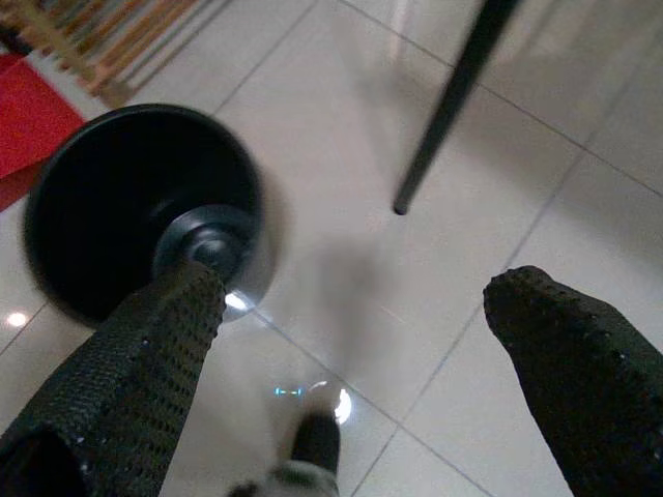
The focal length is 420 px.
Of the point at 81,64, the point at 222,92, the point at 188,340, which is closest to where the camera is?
the point at 188,340

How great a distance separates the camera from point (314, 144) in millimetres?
751

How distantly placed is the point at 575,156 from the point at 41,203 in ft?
2.72

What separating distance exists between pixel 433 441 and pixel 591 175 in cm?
54.2

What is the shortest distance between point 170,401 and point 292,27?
2.786 feet

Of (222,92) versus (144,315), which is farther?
(222,92)

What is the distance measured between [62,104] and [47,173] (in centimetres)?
38.3

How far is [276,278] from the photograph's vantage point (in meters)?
0.69

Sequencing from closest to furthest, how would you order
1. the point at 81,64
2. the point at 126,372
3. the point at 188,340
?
the point at 126,372 < the point at 188,340 < the point at 81,64

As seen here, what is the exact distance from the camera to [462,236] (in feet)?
2.35

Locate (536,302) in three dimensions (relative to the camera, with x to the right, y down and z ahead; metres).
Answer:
(0.041, 0.012, 0.083)

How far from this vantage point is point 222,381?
65.4 cm

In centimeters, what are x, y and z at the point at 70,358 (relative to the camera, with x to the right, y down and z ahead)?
(-4.1, 1.8, 6.5)

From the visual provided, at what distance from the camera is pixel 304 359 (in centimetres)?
66.2

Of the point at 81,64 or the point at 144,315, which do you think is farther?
the point at 81,64

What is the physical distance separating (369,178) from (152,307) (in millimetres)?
678

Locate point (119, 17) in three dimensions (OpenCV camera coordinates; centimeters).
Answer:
(-37.5, -40.0, 73.5)

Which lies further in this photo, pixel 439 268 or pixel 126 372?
pixel 439 268

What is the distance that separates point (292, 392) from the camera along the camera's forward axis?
65.3 centimetres

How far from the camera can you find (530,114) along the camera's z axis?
30.72 inches

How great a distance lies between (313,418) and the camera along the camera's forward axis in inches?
25.20

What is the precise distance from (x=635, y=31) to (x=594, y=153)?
312 millimetres

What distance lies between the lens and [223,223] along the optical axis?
70.9 cm
